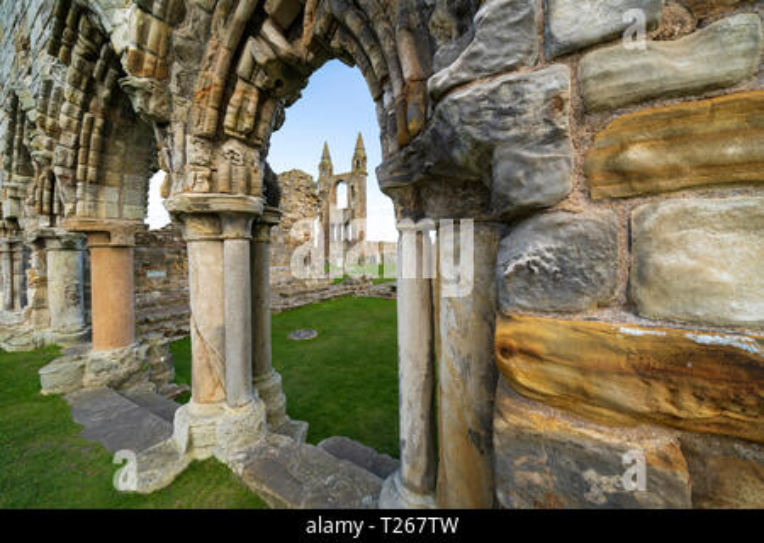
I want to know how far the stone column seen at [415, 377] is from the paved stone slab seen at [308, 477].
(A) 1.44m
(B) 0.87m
B
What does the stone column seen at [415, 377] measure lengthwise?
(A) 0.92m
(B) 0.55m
A
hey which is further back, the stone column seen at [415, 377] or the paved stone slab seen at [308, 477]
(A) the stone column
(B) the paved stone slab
B
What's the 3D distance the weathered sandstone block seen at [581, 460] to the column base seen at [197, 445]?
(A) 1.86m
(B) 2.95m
A
